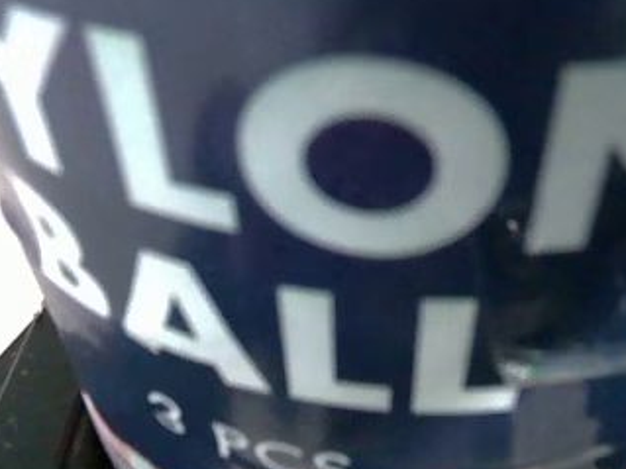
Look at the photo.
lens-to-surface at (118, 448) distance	6.2 cm
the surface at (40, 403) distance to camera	6.6 cm
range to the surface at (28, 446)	6.3 cm
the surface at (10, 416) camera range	6.5 cm
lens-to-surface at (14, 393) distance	6.7 cm
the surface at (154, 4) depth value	3.8 cm
